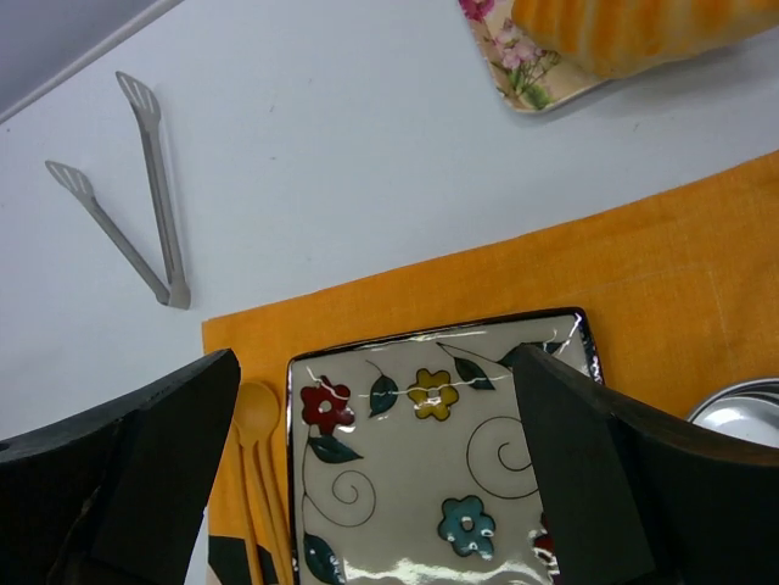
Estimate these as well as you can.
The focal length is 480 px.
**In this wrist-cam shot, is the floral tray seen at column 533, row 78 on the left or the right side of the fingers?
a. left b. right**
b

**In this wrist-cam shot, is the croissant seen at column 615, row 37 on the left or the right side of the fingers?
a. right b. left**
a

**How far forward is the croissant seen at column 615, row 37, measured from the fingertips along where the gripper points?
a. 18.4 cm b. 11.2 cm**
a

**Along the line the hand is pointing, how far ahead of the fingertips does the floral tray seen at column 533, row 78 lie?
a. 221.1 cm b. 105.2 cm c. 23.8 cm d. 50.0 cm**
c

